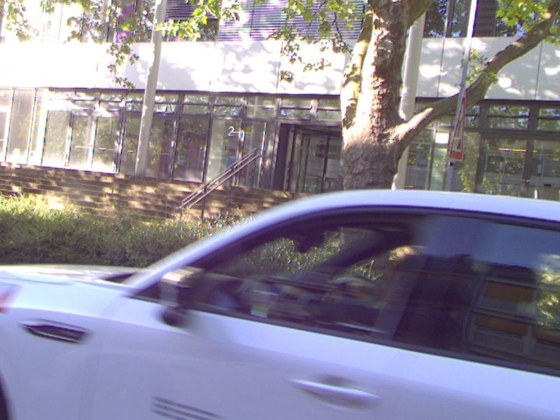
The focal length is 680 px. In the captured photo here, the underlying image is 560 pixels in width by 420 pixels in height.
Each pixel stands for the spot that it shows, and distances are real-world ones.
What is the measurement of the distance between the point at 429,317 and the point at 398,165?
5.46 metres

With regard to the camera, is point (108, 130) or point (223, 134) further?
point (108, 130)

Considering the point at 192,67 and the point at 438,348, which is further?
the point at 192,67

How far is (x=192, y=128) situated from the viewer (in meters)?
37.4

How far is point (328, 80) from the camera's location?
22.2m

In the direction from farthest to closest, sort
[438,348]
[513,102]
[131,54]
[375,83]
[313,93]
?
[313,93], [513,102], [131,54], [375,83], [438,348]

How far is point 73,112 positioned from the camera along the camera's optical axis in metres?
26.1

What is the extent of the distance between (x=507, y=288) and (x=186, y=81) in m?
22.8

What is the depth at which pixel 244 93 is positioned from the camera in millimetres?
23183

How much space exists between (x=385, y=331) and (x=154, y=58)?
1756 centimetres

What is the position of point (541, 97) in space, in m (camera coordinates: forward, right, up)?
(20.01, 6.88, 2.92)

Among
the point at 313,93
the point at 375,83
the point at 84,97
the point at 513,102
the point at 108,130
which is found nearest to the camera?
the point at 375,83

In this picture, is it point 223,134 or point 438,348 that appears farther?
point 223,134

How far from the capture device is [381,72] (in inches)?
351

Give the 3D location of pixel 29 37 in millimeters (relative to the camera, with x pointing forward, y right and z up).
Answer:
(15235, -5848, 3914)

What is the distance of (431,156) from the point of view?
21776mm

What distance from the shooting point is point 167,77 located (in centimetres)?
2430

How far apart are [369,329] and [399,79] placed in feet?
19.3

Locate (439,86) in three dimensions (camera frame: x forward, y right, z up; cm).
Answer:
(2099, 449, 346)

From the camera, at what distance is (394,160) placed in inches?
354

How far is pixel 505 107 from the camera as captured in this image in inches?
969

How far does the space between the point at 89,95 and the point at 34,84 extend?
2.71 m

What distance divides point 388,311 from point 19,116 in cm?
3180
